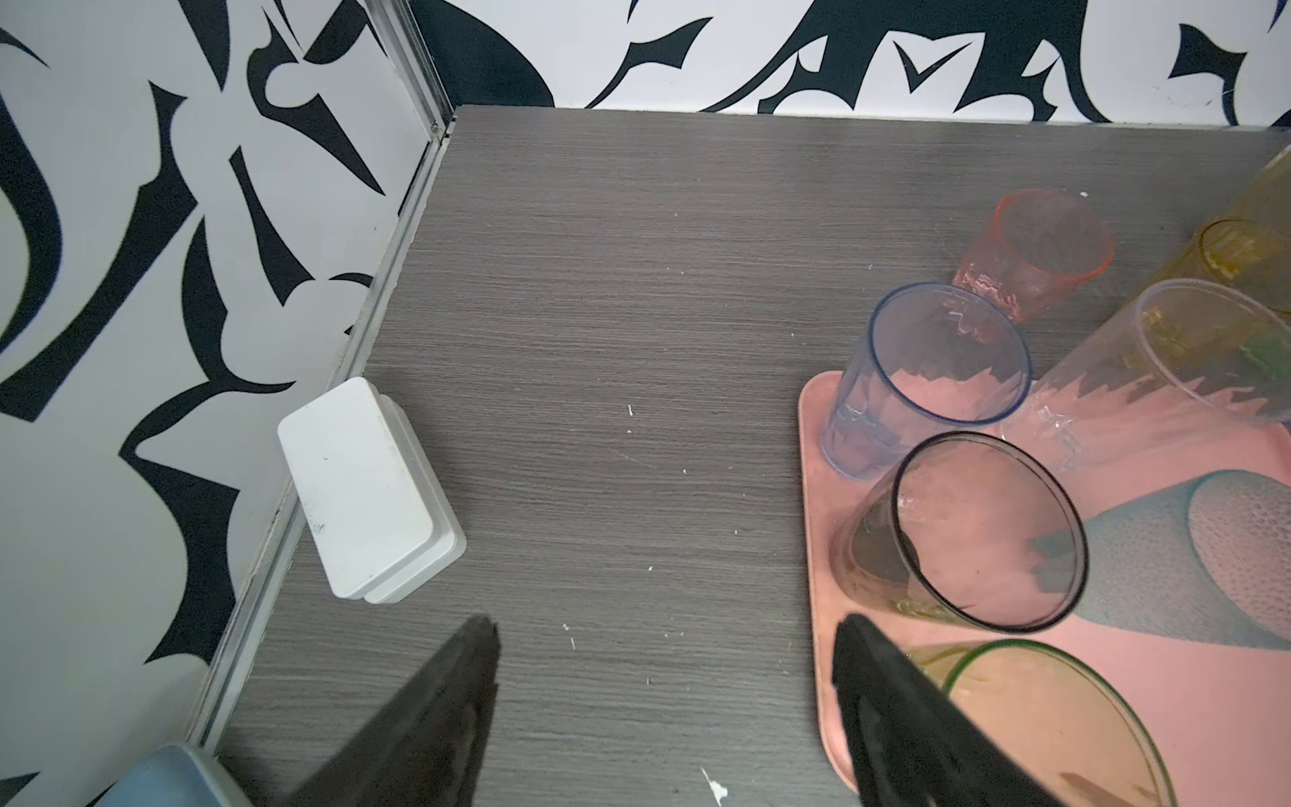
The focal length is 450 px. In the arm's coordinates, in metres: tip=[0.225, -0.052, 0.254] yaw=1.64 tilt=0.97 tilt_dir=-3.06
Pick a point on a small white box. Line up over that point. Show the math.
Small white box: pixel (383, 522)
Where the gripper would land: (663, 652)
Offset right in the picture ≈ -0.182 m
Offset up in the picture ≈ 0.070 m
Picture right, in the arm's axes = (cos(yaw), sin(yaw)) = (cos(1.64), sin(1.64)) = (-0.069, 0.998)
Picture up, in the arm's axes = (-sin(yaw), cos(yaw)) = (-0.998, -0.069)
Move = offset right · picture right + offset up · picture up = -0.182 · (-0.069, 0.998) + 0.070 · (-0.998, -0.069) = (-0.057, -0.186) m
New position = tip + move = (0.225, -0.052) + (-0.057, -0.186) = (0.168, -0.238) m
Distance to move = √((-0.057)² + (-0.186)²) = 0.195 m
Lined up already (within 0.02 m)? 0.195 ≥ 0.02, so no
